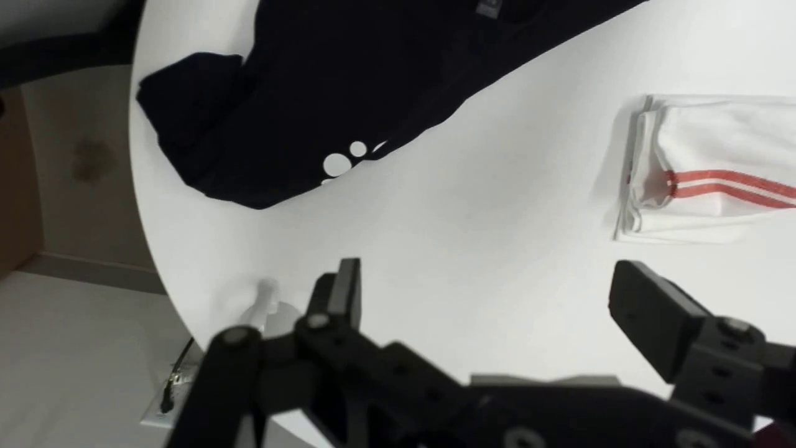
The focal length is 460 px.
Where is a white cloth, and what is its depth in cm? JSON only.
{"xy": [727, 152], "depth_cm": 41.9}
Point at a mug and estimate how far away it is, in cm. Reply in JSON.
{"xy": [280, 317], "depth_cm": 51.9}
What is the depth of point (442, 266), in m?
0.517
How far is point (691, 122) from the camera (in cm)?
42.0
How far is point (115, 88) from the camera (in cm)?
121.3
